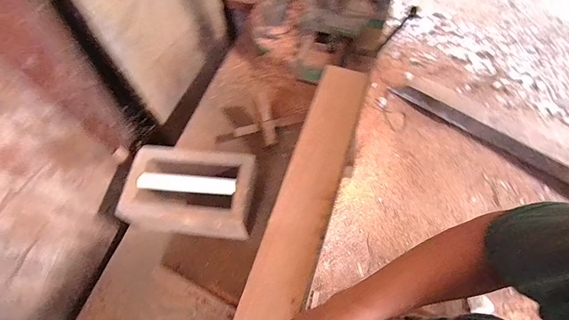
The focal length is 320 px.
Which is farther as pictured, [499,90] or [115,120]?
[499,90]

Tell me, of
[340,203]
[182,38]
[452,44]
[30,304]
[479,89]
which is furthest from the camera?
[452,44]

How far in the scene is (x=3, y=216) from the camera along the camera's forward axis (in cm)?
49.8

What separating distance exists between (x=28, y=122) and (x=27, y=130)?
0.01m

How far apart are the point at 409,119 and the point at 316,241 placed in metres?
1.33

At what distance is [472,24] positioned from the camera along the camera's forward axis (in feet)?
7.01

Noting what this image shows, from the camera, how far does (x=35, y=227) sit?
1.819 ft

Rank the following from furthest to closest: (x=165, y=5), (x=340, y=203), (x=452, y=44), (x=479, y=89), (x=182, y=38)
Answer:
(x=452, y=44) → (x=479, y=89) → (x=340, y=203) → (x=182, y=38) → (x=165, y=5)

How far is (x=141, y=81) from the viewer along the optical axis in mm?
855

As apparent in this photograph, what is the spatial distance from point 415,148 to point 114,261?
1471 millimetres

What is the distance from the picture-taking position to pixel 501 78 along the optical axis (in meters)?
1.92

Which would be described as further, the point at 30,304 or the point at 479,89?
the point at 479,89

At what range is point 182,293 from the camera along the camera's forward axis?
0.64 m

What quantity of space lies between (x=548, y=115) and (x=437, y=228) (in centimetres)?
103.0

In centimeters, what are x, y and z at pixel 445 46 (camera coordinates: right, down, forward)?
(103.7, -73.3, 203.9)

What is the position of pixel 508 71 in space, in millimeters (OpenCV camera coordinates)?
(1394, -550, 1964)

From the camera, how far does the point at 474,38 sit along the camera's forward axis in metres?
2.08

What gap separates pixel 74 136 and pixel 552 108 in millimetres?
2284

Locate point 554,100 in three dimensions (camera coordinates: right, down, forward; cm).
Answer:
(156.8, -34.6, 183.4)

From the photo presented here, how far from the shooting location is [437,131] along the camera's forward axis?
1696 mm

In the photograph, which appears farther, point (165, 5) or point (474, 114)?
point (474, 114)

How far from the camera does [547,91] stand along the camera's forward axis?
186.6 cm

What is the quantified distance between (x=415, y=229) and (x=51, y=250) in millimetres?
1366
